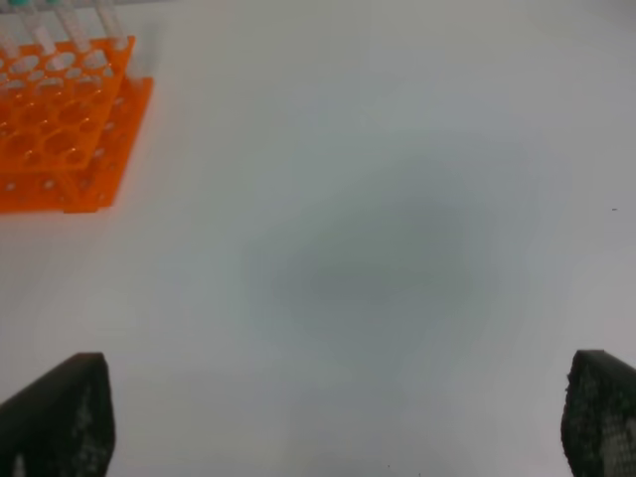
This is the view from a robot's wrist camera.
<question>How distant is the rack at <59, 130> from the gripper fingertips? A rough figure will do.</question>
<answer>It's 0.44 meters.</answer>
